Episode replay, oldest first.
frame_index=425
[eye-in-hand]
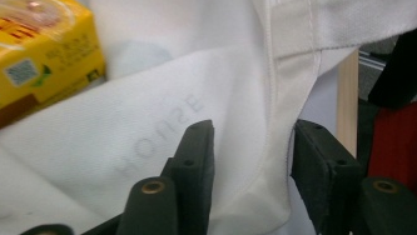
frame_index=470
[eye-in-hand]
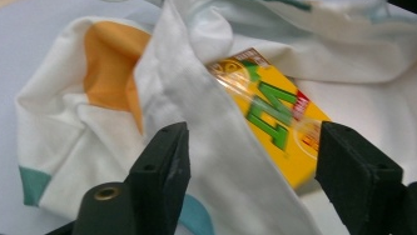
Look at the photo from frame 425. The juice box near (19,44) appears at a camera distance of 4.3 inches.
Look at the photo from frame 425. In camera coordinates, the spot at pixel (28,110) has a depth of 5.0 inches.
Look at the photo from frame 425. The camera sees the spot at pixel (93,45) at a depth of 5.3 inches.
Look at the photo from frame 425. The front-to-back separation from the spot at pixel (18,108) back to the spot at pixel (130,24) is 1.8 inches.
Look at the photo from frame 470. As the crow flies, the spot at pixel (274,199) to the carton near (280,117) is 2.7 inches.
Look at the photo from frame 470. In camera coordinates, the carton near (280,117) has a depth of 7.1 inches.
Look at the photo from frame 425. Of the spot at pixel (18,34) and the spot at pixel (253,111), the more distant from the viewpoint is the spot at pixel (253,111).
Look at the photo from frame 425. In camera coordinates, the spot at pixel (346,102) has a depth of 7.4 inches.
